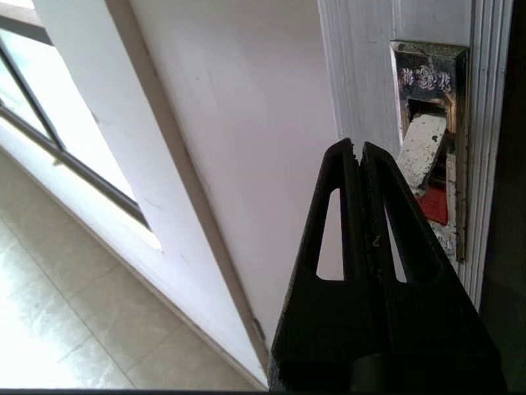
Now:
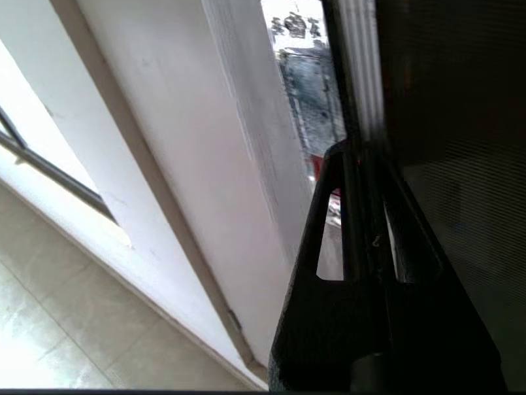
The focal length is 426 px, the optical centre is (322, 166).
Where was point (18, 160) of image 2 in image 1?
[56, 162]
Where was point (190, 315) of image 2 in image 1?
[213, 322]
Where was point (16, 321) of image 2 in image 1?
[43, 318]
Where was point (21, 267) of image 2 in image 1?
[51, 265]
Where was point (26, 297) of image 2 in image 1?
[54, 294]
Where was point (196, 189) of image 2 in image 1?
[233, 198]
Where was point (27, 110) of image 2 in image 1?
[69, 115]
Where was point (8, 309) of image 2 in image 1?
[37, 306]
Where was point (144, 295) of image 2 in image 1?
[168, 300]
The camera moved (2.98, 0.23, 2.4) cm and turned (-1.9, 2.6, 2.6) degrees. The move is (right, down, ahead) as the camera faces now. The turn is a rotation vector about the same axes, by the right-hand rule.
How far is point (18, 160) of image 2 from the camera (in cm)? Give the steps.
Same point in image 1: (56, 162)
Lens distortion: small
Without the rotation = (56, 162) rotated by (1.9, -2.6, -2.6) degrees = (28, 160)
Disparity in x = 28 - 18 = 10 px
Pixels from centre = 28 - 322 = -294 px
Depth = (focal length · move right - pixels from centre · move ahead) / disparity = (426 · 2.98 - (-294) · 2.4) / 10 = (1269.48 - (-705.6)) / 10 = 1975.08 / 10 = 197.5 cm
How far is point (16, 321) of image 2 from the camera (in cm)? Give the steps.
Same point in image 1: (43, 318)
Lens distortion: small
Without the rotation = (43, 318) rotated by (1.9, -2.6, -2.6) degrees = (25, 320)
Disparity in x = 25 - 16 = 9 px, too small to triangulate
Depth ≈ 190.1 cm
